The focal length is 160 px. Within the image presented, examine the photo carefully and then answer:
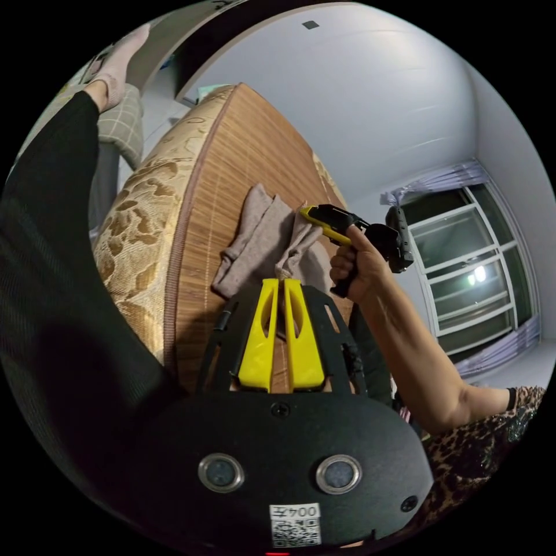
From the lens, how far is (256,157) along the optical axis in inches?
15.49

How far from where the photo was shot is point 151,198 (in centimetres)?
16.4

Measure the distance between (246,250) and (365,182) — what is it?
292.1 cm

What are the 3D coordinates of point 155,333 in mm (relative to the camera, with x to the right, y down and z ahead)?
(-128, 52, 135)

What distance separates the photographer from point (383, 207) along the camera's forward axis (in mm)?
2330

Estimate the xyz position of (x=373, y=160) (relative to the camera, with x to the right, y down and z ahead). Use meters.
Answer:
(1.364, -1.787, 1.739)

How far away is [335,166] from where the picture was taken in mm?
1902

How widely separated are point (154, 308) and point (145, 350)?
46 mm

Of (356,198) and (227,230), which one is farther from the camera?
(356,198)

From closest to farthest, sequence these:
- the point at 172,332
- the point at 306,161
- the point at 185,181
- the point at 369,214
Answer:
the point at 172,332
the point at 185,181
the point at 306,161
the point at 369,214

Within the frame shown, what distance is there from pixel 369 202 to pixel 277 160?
2740mm

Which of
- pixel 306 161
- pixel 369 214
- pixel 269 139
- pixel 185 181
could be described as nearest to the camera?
pixel 185 181

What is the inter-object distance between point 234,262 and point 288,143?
3.009ft

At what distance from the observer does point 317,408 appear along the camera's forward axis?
46 mm

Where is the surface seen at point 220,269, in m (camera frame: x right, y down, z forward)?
(-0.083, -0.019, 0.220)

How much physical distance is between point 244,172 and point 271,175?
14.5cm

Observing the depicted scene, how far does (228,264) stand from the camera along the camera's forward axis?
0.232 m

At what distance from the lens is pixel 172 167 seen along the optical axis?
190 millimetres

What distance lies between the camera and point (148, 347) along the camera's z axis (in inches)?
4.94

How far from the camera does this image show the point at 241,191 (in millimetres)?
302

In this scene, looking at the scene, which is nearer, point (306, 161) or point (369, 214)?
point (306, 161)

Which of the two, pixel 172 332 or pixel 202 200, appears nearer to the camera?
pixel 172 332

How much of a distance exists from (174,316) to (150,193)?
17.4 cm
